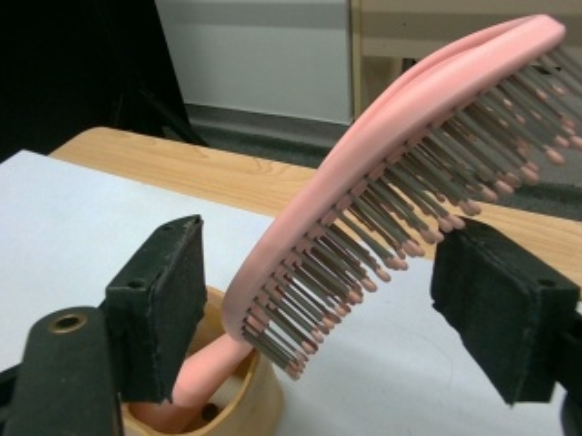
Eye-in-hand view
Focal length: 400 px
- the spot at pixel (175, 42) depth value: 1507 mm
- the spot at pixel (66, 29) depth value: 1210 mm
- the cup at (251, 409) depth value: 160 mm
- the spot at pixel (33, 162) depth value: 445 mm
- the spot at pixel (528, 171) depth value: 74 mm
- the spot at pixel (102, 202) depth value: 375 mm
